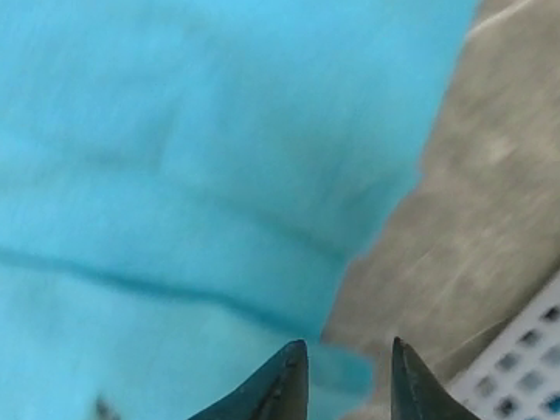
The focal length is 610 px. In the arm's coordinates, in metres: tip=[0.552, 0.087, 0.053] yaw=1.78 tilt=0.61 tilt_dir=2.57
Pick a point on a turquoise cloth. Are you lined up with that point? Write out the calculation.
Turquoise cloth: pixel (141, 126)
Spot straight below the gripper: (302, 301)
Gap right in the picture: about -0.036 m
Gap up in the picture: about 0.054 m
Picture right, in the arm's axes = (cos(yaw), sin(yaw)) = (cos(1.78), sin(1.78)) = (-0.208, 0.978)
Picture up, in the arm's axes = (-sin(yaw), cos(yaw)) = (-0.978, -0.208)
Move = gap right * picture right + gap up * picture up = -0.036 * (-0.208, 0.978) + 0.054 * (-0.978, -0.208) = (-0.045, -0.046) m
Goal = tip + move = (0.552, 0.087) + (-0.045, -0.046) = (0.507, 0.041) m
Distance to move = sqrt((-0.045)^2 + (-0.046)^2) = 0.064 m
Lined up (within 0.02 m)? 0.064 >= 0.02, so no
